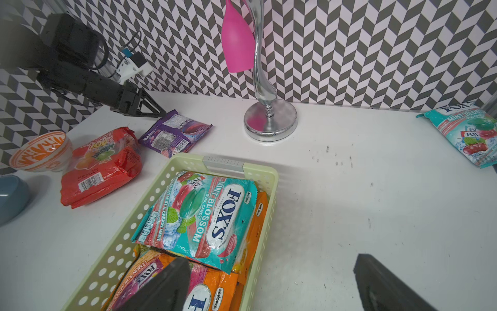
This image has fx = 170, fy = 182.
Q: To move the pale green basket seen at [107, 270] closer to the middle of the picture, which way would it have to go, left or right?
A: right
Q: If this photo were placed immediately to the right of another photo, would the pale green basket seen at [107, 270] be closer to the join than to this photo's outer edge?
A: yes
